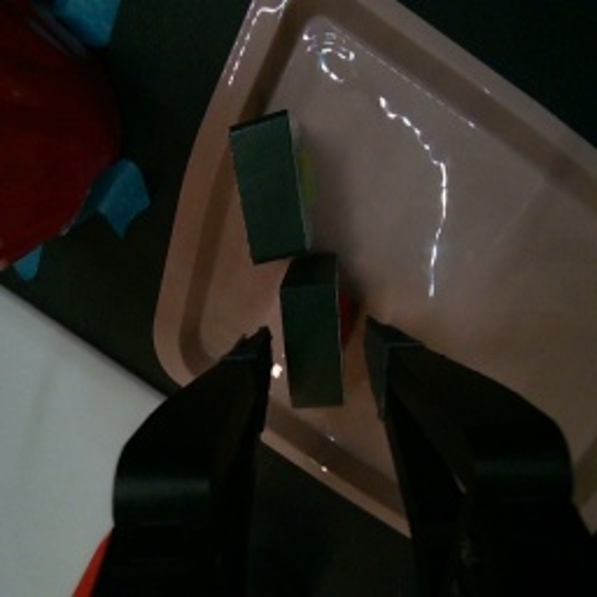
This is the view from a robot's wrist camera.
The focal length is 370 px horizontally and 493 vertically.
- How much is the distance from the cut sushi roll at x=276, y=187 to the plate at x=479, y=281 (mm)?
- I get 92 mm.
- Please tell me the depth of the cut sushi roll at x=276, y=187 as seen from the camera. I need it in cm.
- 12.6 cm, roughly.
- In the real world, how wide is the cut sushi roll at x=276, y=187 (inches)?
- About 0.8 in across.
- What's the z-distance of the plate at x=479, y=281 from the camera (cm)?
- The plate at x=479, y=281 sits about 15.5 cm away.
